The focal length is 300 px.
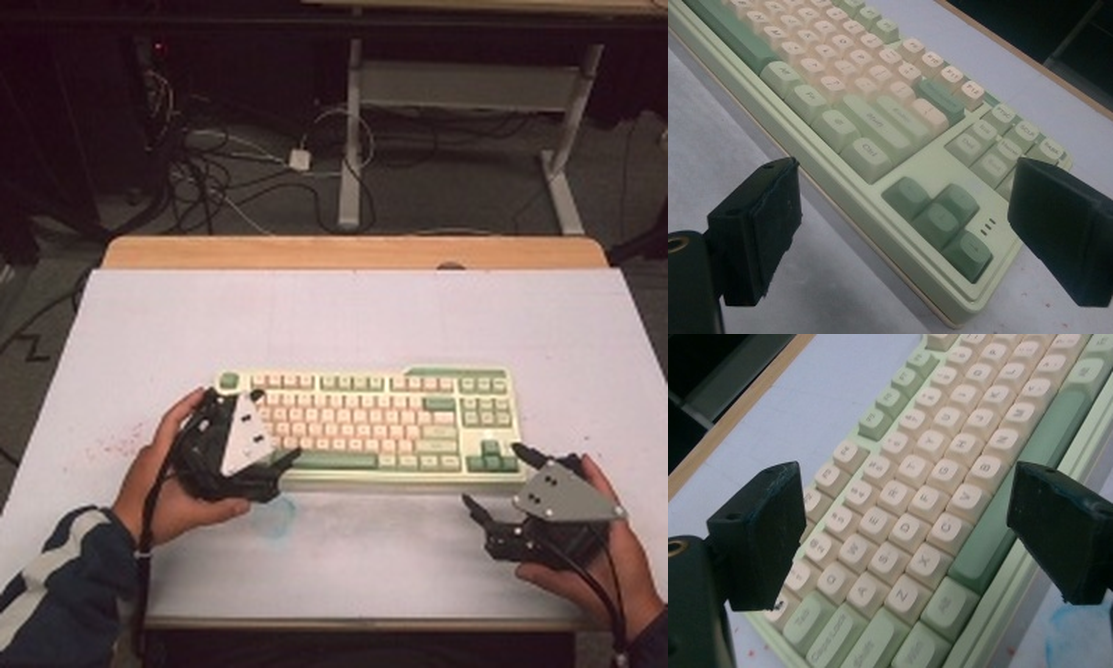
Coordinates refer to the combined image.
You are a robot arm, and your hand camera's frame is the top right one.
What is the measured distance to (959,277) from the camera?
0.13 meters

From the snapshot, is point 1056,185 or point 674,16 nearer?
point 1056,185

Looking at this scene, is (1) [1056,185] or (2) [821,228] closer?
(1) [1056,185]

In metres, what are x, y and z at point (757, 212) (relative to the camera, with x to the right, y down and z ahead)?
(-0.030, 0.010, 0.067)

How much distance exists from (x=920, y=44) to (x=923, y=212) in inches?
5.60

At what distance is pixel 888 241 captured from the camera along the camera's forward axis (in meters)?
0.14

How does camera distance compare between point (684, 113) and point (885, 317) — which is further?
point (684, 113)

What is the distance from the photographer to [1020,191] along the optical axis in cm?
9.6

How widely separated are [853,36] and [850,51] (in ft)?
0.05

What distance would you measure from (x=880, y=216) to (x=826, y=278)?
0.04m

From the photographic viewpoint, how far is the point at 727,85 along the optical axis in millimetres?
177

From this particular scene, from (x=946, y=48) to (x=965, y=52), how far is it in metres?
0.03

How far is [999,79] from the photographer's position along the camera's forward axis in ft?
1.11

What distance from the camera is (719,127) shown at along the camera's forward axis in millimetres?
165

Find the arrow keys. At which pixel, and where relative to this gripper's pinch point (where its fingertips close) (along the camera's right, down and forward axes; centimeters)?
(939,215), offset (1.7, 1.6, 2.9)

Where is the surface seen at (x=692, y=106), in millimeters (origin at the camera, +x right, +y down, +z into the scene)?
(-113, -34, 168)

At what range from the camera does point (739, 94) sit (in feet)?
0.56

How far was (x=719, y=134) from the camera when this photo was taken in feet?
0.53
